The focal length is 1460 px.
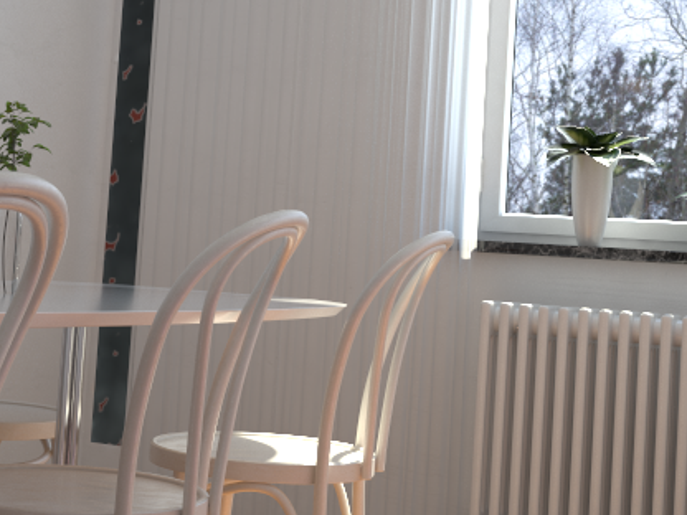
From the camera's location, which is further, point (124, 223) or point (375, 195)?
point (124, 223)

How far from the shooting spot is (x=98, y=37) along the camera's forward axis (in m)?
4.33

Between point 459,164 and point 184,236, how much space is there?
2.80 feet

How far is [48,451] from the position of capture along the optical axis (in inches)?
115

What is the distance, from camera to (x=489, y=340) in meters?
3.71

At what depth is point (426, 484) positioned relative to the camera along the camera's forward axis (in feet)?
12.8

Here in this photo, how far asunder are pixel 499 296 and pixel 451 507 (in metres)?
0.56

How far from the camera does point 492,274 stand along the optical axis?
12.9ft

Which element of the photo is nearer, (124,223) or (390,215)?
(390,215)

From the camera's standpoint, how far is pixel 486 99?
13.7 feet

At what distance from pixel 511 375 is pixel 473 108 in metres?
0.71

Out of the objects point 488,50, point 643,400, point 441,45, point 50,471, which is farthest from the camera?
point 488,50

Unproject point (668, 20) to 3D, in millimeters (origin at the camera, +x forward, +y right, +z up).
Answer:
(4017, 885, 649)

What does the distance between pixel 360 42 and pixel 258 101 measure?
0.35 metres

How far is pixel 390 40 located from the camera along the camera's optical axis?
13.0 ft

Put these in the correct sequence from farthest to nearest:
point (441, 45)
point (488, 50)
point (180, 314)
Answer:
point (488, 50)
point (441, 45)
point (180, 314)

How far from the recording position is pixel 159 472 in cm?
420

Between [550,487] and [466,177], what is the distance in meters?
0.82

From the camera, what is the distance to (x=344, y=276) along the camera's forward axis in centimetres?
400

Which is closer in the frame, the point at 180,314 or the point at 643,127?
the point at 180,314

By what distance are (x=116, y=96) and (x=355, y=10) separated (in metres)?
0.85

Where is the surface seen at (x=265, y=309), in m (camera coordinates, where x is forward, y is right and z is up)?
(2.12, -0.11, -0.07)

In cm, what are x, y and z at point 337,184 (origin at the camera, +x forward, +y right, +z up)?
(401, -2, 20)
